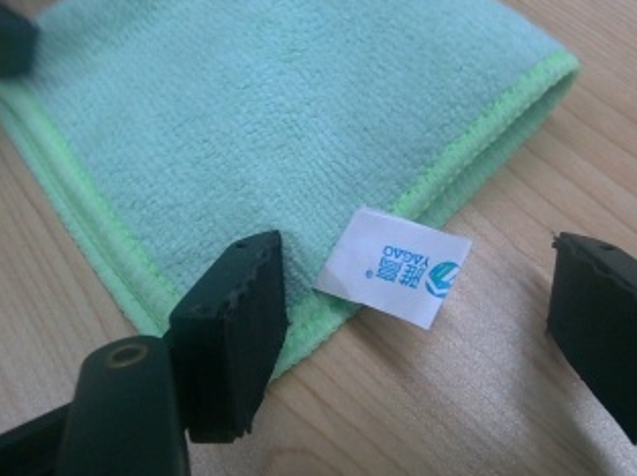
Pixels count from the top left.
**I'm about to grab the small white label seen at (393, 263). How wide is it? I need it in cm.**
Around 2.5 cm

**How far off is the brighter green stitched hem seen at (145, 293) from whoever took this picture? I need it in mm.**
Around 94 mm

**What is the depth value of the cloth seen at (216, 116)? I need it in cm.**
Around 10.5 cm

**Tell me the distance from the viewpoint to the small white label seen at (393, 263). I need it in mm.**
Around 98 mm

